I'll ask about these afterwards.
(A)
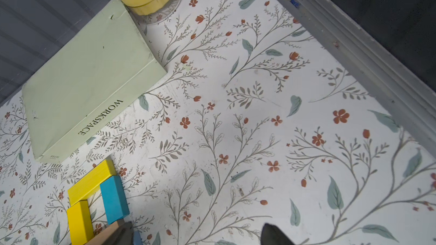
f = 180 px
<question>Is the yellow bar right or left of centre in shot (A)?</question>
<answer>left</answer>
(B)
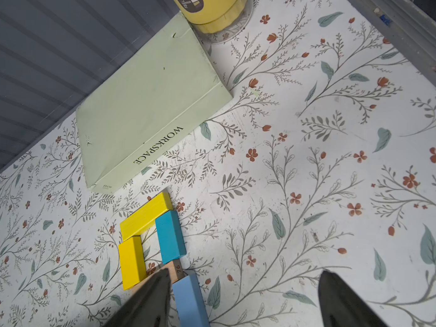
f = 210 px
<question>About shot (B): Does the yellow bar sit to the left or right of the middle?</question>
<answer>left</answer>
